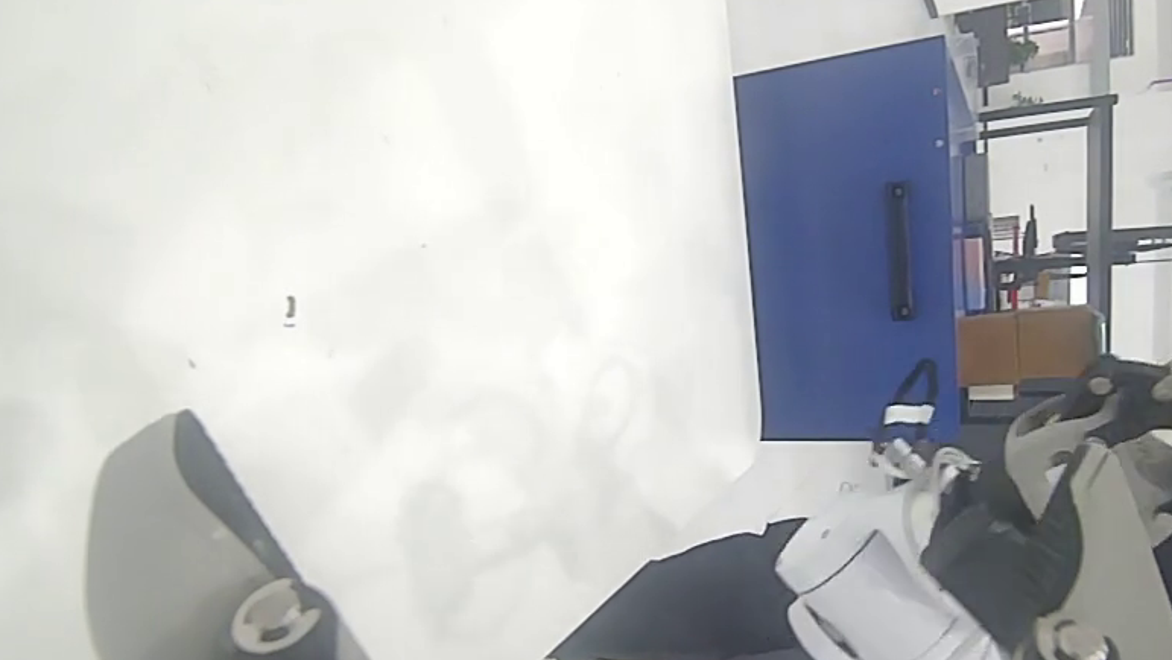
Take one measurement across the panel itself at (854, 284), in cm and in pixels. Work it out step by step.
Physical size ~ 38.4 cm
Opposite edges: (840, 56), (864, 436)
Size in the image = sqrt((864 - 840)**2 + (436 - 56)**2) = 381 px
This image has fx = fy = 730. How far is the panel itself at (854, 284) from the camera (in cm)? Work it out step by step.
Depth = focal length * physical size / size in the image = 730 * 38.4 / 381 = 73.6 cm
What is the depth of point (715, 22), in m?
0.658
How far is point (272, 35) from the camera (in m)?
0.261
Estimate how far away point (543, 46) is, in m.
0.417
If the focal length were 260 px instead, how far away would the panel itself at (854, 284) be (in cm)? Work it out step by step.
Depth = focal length * physical size / size in the image = 260 * 38.4 / 381 = 26.2 cm
